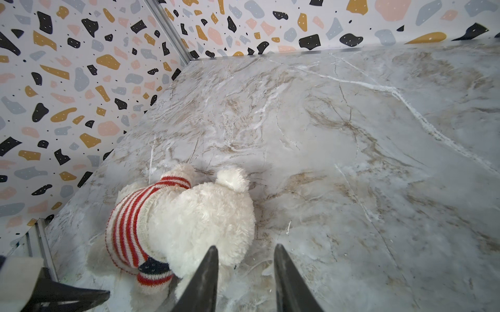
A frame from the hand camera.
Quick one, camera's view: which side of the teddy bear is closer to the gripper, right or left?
Right.
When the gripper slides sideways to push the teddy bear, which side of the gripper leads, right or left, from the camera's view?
Left.
